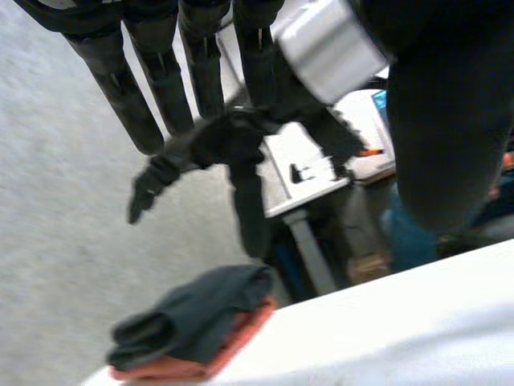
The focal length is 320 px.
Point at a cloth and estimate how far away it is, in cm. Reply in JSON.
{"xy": [186, 327], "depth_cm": 40.4}
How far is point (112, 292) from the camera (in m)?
0.829
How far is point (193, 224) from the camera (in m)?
1.282
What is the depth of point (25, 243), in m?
0.684
